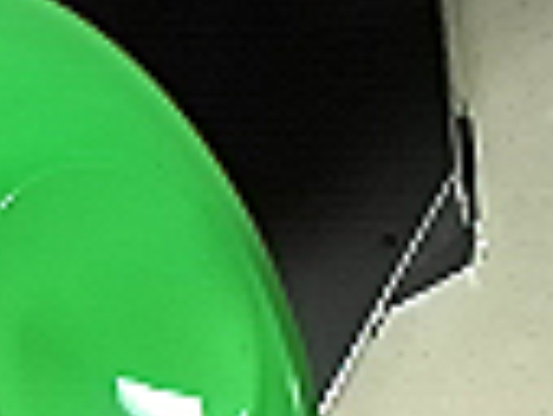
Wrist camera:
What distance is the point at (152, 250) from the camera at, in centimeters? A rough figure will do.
Roughly 16 cm.
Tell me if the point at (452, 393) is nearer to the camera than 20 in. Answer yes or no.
No.
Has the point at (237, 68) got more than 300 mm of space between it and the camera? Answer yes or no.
Yes.
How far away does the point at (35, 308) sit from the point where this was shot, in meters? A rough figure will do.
Roughly 0.18 m.
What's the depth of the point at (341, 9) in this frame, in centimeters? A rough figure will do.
Roughly 40 cm.
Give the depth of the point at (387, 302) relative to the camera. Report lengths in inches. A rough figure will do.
Roughly 15 in.
